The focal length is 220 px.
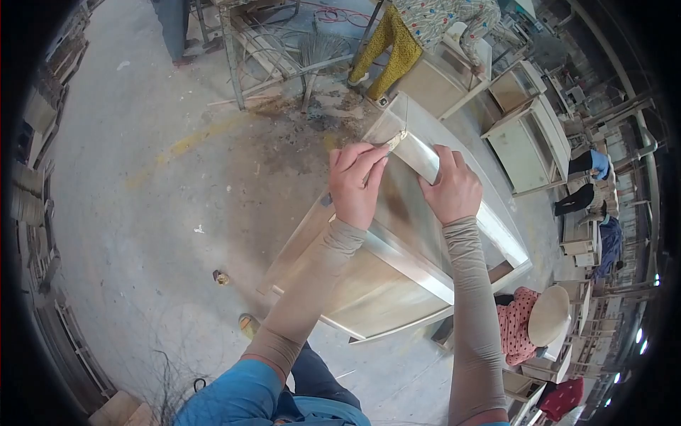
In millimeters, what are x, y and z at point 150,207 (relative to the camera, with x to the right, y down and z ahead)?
(-1220, 21, 952)

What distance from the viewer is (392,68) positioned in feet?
3.590

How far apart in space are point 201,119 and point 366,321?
1.470 m

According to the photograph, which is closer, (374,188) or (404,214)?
(374,188)

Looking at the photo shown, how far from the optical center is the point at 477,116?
190.7 cm

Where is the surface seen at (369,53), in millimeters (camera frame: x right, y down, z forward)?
(153, -968, 1148)

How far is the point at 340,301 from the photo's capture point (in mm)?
585

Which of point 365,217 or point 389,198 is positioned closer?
point 365,217

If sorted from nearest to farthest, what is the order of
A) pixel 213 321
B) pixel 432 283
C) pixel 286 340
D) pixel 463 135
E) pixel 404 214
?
pixel 286 340
pixel 432 283
pixel 404 214
pixel 213 321
pixel 463 135

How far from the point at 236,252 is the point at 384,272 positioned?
0.953 metres

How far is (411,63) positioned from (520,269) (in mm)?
1167

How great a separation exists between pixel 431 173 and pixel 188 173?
1324 millimetres

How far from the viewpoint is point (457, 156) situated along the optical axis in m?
0.292

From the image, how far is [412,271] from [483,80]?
1336 mm

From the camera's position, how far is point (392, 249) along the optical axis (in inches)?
16.14

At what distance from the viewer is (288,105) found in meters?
1.317

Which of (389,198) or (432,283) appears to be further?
(389,198)

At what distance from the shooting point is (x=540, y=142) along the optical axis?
1418mm

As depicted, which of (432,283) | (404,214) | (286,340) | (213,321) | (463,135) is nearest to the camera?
(286,340)

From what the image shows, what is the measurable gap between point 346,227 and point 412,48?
108.1cm

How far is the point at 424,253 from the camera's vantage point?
469mm

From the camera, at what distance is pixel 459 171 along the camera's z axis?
10.92 inches

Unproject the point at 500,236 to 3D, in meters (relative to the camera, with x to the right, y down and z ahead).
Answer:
(0.284, 0.058, 0.324)
